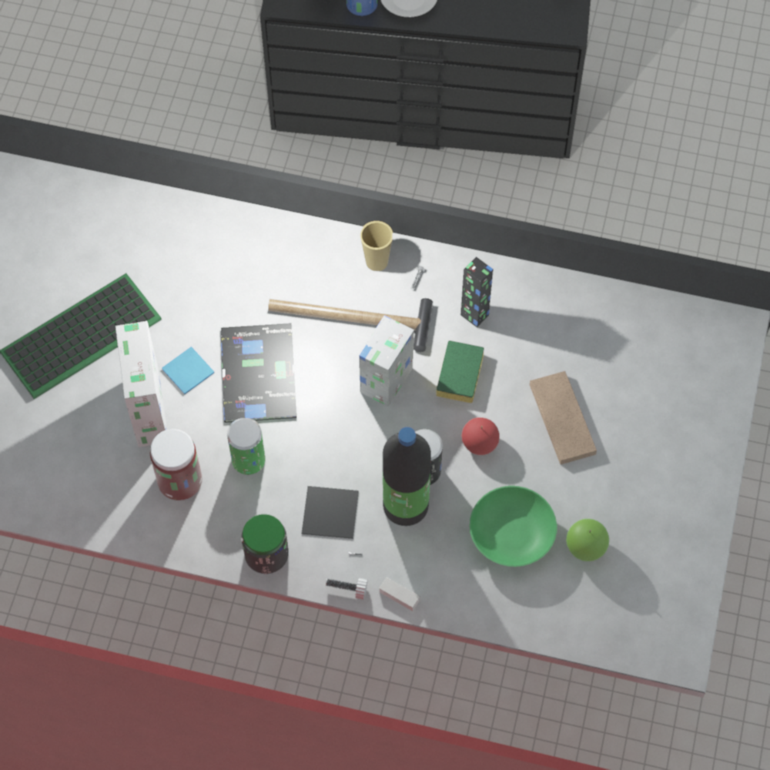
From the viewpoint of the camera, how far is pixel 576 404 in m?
3.58

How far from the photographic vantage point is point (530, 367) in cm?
363.6

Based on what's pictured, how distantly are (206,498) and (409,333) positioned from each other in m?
0.50

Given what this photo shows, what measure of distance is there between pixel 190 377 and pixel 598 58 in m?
1.98

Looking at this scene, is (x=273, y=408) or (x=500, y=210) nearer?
(x=273, y=408)

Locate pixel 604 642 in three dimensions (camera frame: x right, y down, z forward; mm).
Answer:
(404, 474, 3376)

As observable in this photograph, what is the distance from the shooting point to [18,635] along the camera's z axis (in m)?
3.13

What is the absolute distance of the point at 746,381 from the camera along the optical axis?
3.62m

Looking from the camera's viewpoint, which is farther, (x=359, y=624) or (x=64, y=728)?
(x=359, y=624)

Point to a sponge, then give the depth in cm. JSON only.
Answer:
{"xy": [460, 371], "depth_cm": 359.7}

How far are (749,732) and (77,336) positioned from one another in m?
1.80

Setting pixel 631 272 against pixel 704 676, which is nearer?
pixel 704 676

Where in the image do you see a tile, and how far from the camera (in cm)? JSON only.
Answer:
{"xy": [329, 512], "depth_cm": 349.1}

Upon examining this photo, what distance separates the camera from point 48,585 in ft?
14.39

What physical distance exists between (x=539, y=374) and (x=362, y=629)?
3.258 ft

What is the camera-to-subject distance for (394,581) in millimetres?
3411

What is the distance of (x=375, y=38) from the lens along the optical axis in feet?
14.96

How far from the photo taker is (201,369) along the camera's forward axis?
362.6cm

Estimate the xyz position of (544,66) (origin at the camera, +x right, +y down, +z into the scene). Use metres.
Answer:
(0.399, -0.794, 4.579)
